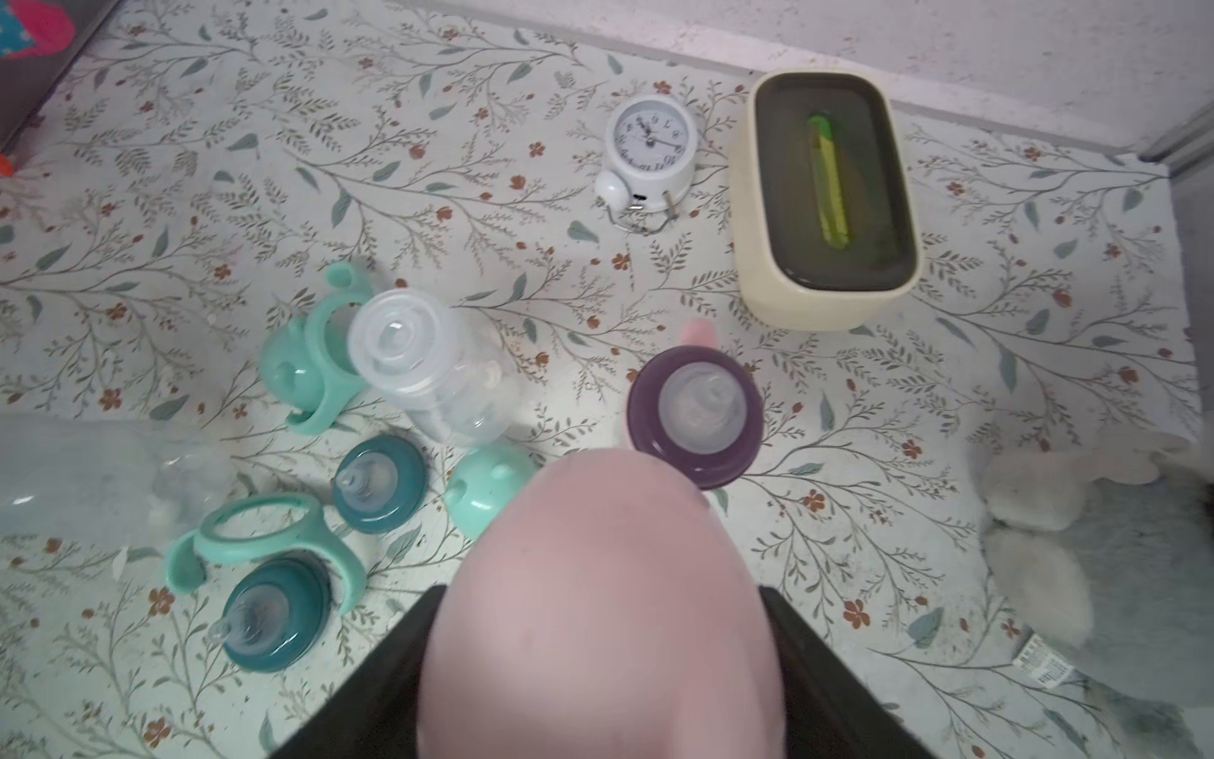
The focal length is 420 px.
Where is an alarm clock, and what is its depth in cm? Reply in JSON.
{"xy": [642, 183], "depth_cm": 36.8}
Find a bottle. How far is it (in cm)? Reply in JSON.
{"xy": [419, 351], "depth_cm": 21.5}
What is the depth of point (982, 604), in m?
0.31
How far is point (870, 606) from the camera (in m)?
0.31
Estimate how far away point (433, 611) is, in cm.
8.9
